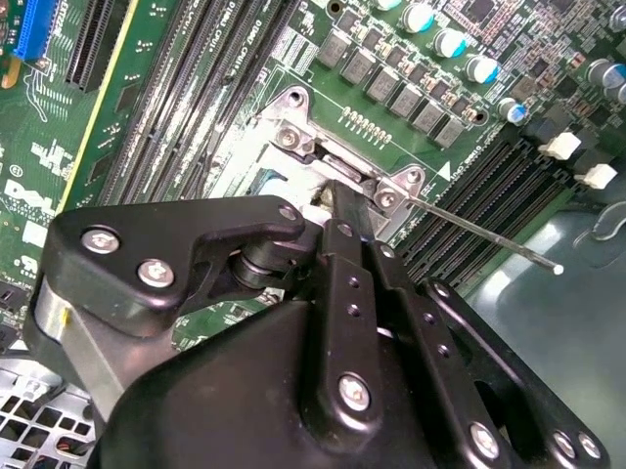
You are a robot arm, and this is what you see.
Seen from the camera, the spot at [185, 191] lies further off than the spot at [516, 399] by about 2.6 inches.
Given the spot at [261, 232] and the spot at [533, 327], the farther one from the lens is the spot at [533, 327].
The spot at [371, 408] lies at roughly 2.5 inches from the camera.
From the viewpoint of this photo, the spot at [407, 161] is 6.1 inches away.
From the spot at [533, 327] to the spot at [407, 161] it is 3.3 inches.
